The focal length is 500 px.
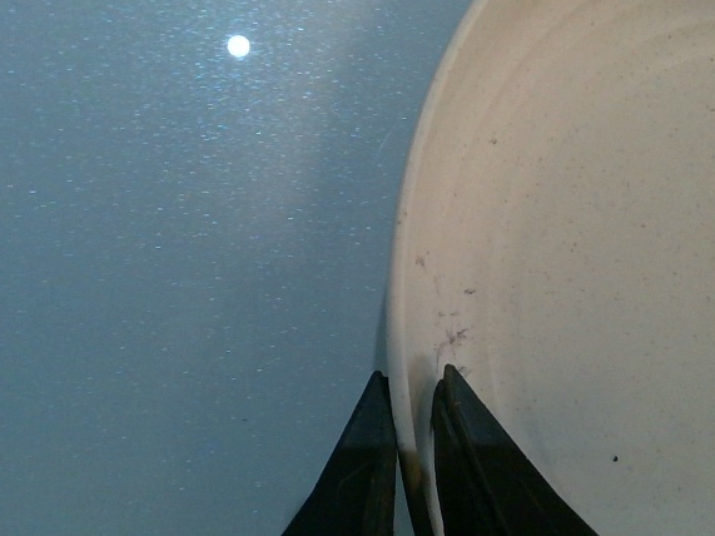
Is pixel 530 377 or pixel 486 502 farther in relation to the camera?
pixel 530 377

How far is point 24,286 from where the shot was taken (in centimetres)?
11.6

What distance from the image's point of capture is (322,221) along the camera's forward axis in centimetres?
12.3

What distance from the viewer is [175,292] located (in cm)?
12.0

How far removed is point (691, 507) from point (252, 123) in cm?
13.8

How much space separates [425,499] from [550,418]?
40 millimetres

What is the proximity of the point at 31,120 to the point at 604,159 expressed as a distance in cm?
13.7

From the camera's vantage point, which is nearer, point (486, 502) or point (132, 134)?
point (486, 502)

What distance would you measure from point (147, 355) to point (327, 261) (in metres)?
0.048

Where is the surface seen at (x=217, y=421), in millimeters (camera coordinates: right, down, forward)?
(-33, 36, 118)

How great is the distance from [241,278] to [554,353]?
2.95 inches

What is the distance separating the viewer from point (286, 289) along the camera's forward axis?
4.78 inches

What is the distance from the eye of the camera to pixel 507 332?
0.111 metres

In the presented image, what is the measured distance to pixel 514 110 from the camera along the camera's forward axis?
11.7 centimetres

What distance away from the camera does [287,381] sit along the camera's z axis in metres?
0.120

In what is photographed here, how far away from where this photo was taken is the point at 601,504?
0.354 feet

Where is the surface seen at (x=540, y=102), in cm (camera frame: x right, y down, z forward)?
(4.4, -3.9, 11.9)

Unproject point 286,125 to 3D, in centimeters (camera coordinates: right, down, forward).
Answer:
(-1.8, -3.5, 12.5)

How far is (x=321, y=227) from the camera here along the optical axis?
12.2cm

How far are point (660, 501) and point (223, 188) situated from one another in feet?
0.412

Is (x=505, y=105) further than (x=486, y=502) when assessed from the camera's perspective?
Yes
